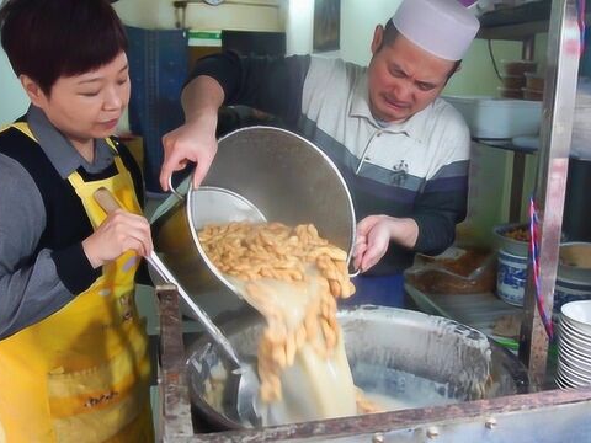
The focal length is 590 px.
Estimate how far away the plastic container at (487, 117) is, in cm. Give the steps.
Edge pixels: (444, 99), (542, 106)
Actual size ~ 30.7 cm
Size in pixels = sqrt((542 - 444)**2 + (106 - 99)**2) = 98 px
Depth = focal length * actual size / size in pixels = 590 * 30.7 / 98 = 184.8 cm
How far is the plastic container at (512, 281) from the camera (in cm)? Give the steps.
Edge pixels: (512, 253), (510, 304)
Actual size ~ 17.4 cm
Size in pixels = sqrt((512 - 510)**2 + (304 - 253)**2) = 51 px
Depth = focal length * actual size / size in pixels = 590 * 17.4 / 51 = 201.3 cm
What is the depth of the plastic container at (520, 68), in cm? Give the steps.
Edge pixels: (503, 67), (536, 67)
Actual size ~ 12.1 cm
Size in pixels = 536 - 503 = 33 px
Depth = focal length * actual size / size in pixels = 590 * 12.1 / 33 = 216.3 cm
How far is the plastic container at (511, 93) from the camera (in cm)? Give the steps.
Edge pixels: (499, 92), (523, 93)
Actual size ~ 8.7 cm
Size in pixels = sqrt((523 - 499)**2 + (93 - 92)**2) = 24 px
Depth = focal length * actual size / size in pixels = 590 * 8.7 / 24 = 213.9 cm
